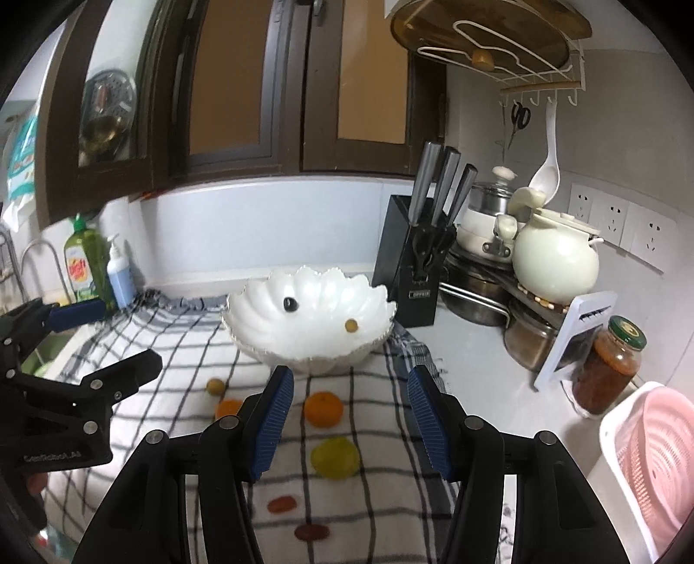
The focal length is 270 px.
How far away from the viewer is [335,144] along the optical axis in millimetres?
542

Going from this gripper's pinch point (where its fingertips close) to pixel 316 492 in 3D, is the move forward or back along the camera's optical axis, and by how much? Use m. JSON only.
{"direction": "forward", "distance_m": 0.090}

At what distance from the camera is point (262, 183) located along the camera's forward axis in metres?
0.496

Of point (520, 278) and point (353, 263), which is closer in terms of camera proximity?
point (520, 278)

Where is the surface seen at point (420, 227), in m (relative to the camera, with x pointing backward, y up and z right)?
(-0.391, 0.109, 0.107)

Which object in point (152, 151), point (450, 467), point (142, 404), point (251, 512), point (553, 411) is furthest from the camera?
point (152, 151)

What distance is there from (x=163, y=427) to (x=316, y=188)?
1.676 ft

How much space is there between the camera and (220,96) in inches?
19.01

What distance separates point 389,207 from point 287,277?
244 millimetres

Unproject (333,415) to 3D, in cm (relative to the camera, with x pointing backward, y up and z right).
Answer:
(-28.8, -13.5, -2.0)

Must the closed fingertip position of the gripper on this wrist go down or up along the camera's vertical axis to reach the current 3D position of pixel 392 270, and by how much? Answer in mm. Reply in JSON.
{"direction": "up", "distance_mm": 86}

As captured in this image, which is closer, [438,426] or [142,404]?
[438,426]

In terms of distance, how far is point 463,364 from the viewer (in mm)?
408

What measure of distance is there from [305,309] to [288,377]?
0.414 metres

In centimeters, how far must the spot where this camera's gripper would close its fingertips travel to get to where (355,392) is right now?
24.2

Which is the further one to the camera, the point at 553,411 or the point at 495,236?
the point at 495,236

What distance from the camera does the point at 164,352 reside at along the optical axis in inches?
15.11

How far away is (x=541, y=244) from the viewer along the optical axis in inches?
12.10

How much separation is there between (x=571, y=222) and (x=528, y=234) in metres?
0.074

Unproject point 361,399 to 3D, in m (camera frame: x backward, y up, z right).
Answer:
(-0.340, -0.135, 0.014)

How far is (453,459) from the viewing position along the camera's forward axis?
0.064 meters

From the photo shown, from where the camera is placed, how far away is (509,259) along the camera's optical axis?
0.445m

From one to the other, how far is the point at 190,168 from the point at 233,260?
0.988ft

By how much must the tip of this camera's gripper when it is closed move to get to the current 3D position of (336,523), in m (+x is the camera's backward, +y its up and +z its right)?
(-0.060, -0.178, -0.015)

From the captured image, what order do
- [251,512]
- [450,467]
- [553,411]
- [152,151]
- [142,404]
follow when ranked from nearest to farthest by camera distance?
[450,467] → [251,512] → [142,404] → [553,411] → [152,151]

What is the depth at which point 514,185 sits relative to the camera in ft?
1.477

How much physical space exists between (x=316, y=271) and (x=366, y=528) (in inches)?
18.46
